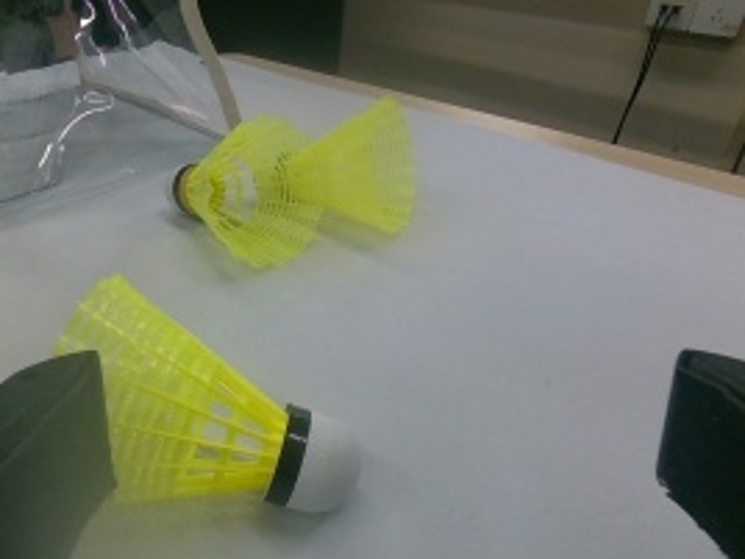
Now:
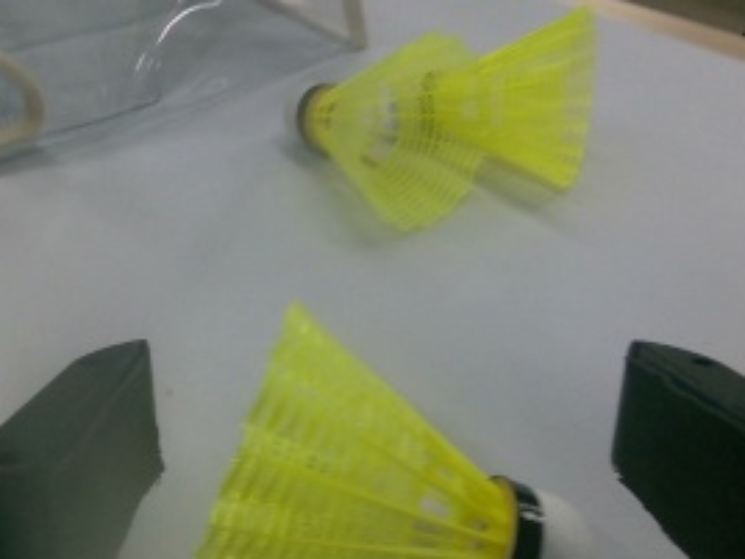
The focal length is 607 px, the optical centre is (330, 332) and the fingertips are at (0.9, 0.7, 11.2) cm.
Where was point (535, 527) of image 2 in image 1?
[301, 445]
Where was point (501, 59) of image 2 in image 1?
[332, 140]
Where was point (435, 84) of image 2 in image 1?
[282, 160]
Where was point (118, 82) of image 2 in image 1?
[25, 173]
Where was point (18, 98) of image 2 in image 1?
out of view
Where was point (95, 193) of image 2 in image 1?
[0, 254]
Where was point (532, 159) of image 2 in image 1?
[363, 213]
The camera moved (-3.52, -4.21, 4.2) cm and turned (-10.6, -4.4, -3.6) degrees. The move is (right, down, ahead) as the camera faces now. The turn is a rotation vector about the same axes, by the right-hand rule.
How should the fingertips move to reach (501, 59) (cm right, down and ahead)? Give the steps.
Match in image 1: (332, 140)
Lens distortion: small
Without the rotation = (332, 140) rotated by (10.6, 4.4, 3.6) degrees = (398, 8)
Shift in x = 398 − 501 = -103 px
Pixels from centre = 398 − 330 = 68 px
Depth = (focal length × move right − pixels from centre × move ahead) / shift = (607 × (-3.52) − 68 × 4.2) / (-103) = (-2136.64 − 285.6) / (-103) = -2422.24 / (-103) = 23.5 cm
Right of the camera = (x − centre x) × depth / focal length = (501 − 330) × 23.5 / 607 = 6.6 cm
Down from the camera = (y − centre y) × depth / focal length = (59 − 332) × 23.5 / 607 = -10.6 cm
Offset = (right, down, depth) − fingertips = (6.6, -10.6, 23.5) − (0.9, 0.7, 11.2) = (5.7, -11.3, 12.3) cm
Is that point where the fingertips would close? no
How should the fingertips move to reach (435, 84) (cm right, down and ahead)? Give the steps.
Match in image 1: (282, 160)
Lens distortion: small
Without the rotation = (282, 160) rotated by (10.6, 4.4, 3.6) degrees = (342, 30)
Shift in x = 342 − 435 = -93 px
Pixels from centre = 342 − 330 = 12 px
Depth = (focal length × move right − pixels from centre × move ahead) / shift = (607 × (-3.52) − 12 × 4.2) / (-93) = (-2136.64 − 50.4) / (-93) = -2187.04 / (-93) = 23.5 cm
Right of the camera = (x − centre x) × depth / focal length = (435 − 330) × 23.5 / 607 = 4.1 cm
Down from the camera = (y − centre y) × depth / focal length = (84 − 332) × 23.5 / 607 = -9.6 cm
Offset = (right, down, depth) − fingertips = (4.1, -9.6, 23.5) − (0.9, 0.7, 11.2) = (3.2, -10.3, 12.3) cm
Is that point where the fingertips would close? no
